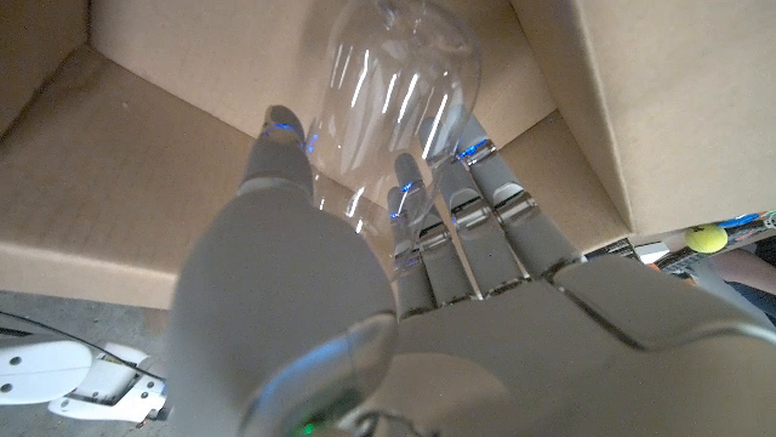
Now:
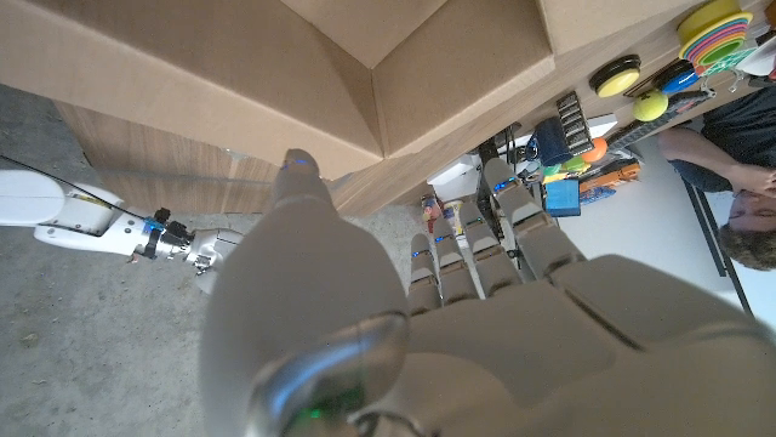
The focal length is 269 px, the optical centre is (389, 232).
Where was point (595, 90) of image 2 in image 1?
hidden
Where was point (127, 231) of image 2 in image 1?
[144, 395]
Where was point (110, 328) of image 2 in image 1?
out of view
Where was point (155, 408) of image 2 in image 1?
out of view
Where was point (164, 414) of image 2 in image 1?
out of view
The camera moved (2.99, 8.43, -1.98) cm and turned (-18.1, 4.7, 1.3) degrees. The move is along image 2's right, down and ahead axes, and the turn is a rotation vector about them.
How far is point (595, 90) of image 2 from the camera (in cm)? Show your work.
In image 1: hidden, so can't triangulate
Depth ≈ 60.3 cm
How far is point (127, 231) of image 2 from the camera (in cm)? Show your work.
In image 1: (144, 395)
Lens distortion: small, but non-square pixels can throw off triangulation
Depth ≈ 37.8 cm
